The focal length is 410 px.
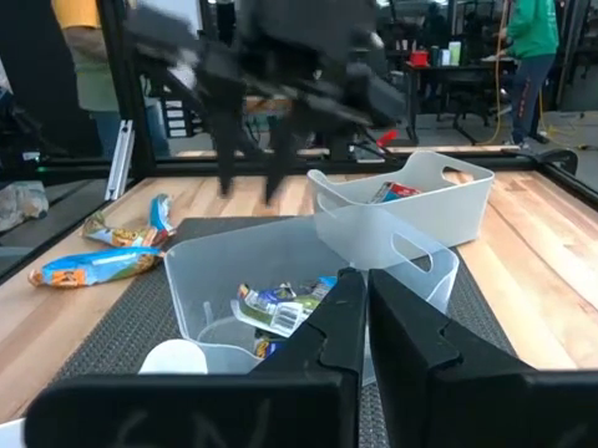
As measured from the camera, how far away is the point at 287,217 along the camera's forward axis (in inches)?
23.04

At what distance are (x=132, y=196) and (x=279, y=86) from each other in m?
0.509

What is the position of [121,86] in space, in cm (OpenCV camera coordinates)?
(-30.2, -23.6, 72.3)

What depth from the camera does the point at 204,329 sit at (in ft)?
1.190

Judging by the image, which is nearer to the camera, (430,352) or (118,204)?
(430,352)

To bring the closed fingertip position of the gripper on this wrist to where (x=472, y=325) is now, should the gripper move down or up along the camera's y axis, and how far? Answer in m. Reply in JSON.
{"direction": "down", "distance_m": 0.071}

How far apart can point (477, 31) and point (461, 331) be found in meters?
3.577

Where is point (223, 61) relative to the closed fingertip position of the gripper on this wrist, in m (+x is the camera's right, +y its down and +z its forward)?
(-0.067, -0.119, 0.150)

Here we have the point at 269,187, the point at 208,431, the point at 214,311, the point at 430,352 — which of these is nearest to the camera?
the point at 208,431

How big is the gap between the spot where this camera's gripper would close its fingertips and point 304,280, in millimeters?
291

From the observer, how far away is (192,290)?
0.351 m

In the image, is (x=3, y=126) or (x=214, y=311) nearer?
(x=214, y=311)

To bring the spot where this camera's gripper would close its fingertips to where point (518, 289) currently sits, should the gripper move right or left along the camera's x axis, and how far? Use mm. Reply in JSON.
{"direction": "right", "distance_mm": 199}

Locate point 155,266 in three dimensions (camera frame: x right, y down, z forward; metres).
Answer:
(-0.161, 0.049, 0.476)

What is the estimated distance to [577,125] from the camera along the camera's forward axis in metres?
3.509

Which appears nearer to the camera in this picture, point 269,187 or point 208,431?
point 208,431

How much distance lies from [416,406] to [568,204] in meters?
0.634

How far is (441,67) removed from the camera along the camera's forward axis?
3.136 meters

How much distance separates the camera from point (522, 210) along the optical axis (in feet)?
1.829

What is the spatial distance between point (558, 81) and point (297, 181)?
3662 mm

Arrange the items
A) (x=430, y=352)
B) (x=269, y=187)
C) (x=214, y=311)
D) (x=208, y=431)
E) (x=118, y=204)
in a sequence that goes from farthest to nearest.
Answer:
1. (x=118, y=204)
2. (x=214, y=311)
3. (x=269, y=187)
4. (x=430, y=352)
5. (x=208, y=431)

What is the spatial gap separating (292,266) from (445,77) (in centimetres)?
326.4

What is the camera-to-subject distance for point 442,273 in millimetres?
295

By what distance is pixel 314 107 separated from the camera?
0.911 feet

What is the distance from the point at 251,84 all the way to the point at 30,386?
0.904 feet

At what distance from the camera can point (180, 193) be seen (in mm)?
698

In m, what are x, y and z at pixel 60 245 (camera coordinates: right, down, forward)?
(-0.298, 0.027, 0.536)
